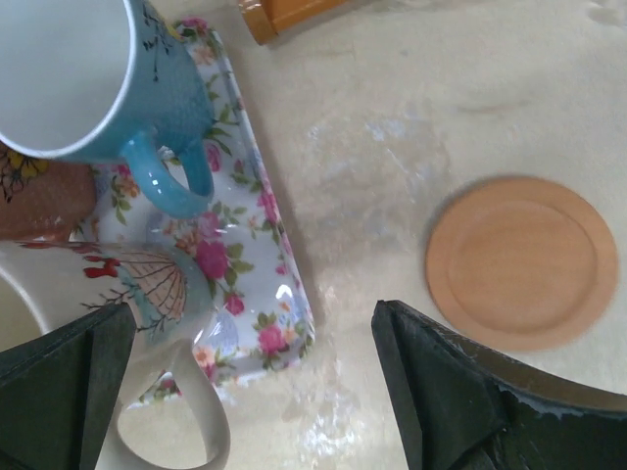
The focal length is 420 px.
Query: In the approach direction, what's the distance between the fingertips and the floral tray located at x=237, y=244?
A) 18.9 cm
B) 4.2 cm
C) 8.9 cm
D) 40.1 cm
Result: C) 8.9 cm
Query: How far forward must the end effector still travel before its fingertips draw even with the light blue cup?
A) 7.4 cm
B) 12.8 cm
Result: B) 12.8 cm
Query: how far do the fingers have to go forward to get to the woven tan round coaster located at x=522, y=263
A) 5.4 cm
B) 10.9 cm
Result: A) 5.4 cm
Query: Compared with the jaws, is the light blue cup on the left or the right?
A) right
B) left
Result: B) left
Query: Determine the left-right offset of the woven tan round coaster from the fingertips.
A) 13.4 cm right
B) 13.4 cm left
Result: A) 13.4 cm right
